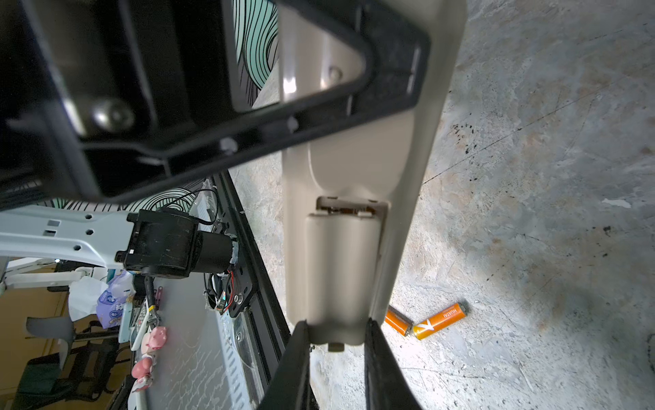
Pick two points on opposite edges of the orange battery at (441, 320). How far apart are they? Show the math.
Physical size ≈ 4.2 cm
Opposite edges: (415, 334), (462, 309)
Size in the image = √((462 - 415)² + (334 - 309)²) = 53 px
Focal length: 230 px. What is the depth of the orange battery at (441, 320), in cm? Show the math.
Distance from the camera = focal length × physical size / size in the image = 230 × 4.2 / 53 = 18.2 cm
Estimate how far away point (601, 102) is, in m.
0.156
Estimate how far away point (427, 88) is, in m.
0.061
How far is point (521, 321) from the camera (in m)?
0.154
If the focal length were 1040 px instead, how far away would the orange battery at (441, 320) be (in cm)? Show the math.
Distance from the camera = focal length × physical size / size in the image = 1040 × 4.2 / 53 = 82.4 cm
